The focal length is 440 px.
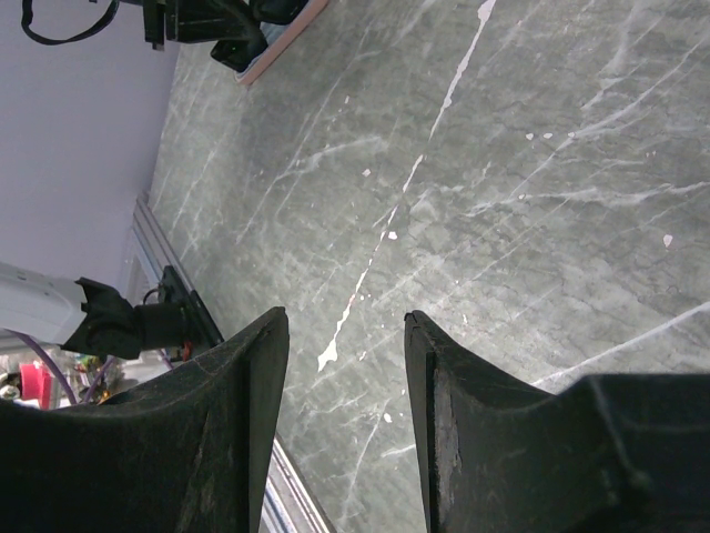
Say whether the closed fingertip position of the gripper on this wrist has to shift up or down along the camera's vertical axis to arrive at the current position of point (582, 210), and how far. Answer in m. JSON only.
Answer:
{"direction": "up", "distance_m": 0.046}

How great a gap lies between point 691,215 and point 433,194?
0.151m

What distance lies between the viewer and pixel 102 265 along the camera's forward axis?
0.811 meters

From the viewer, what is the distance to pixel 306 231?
1.365 ft

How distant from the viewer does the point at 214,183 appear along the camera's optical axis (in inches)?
21.90

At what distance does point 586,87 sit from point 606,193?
2.34 inches

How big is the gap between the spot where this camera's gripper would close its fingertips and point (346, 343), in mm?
232

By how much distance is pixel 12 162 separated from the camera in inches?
24.87

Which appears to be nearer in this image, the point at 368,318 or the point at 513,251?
the point at 513,251

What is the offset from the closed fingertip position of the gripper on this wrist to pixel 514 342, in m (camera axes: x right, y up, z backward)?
(0.095, -0.031, -0.115)

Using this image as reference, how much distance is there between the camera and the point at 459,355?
98 mm

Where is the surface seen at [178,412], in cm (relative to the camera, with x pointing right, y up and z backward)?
(-2.7, -2.2, -6.4)

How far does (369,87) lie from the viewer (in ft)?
1.156

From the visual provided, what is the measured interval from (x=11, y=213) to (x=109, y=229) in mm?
141

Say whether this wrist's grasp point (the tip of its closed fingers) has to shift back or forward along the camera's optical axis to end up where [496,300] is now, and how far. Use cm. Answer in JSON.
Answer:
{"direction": "forward", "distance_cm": 12.4}

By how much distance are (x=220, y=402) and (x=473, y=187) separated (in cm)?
23.9

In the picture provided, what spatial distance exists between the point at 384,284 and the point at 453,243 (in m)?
0.071

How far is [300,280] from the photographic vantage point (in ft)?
1.392

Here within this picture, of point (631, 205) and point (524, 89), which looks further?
point (524, 89)

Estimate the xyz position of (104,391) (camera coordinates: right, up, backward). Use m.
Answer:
(-0.504, -0.249, -0.842)

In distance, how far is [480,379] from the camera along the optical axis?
84mm

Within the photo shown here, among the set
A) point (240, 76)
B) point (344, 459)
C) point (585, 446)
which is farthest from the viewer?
point (240, 76)

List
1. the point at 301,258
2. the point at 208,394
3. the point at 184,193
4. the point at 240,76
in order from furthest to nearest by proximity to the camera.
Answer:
1. the point at 184,193
2. the point at 240,76
3. the point at 301,258
4. the point at 208,394

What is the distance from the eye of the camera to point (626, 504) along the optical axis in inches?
1.26

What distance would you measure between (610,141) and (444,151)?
10.6cm

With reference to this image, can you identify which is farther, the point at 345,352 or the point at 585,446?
the point at 345,352

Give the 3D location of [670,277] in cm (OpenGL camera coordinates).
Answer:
(14.7, -0.7, -20.7)
